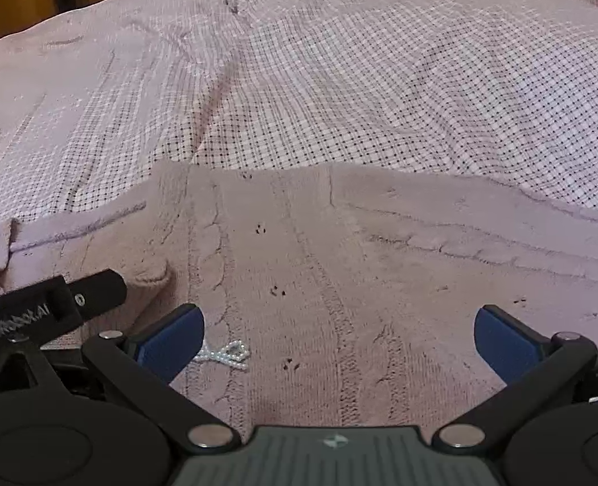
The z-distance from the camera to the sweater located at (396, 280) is 22.3 cm.
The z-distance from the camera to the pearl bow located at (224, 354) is 20.4 cm.
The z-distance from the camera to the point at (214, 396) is 18.7 cm.
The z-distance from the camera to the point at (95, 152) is 38.8 cm.
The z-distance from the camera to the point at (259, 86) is 41.1 cm.
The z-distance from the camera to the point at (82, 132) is 42.5 cm.
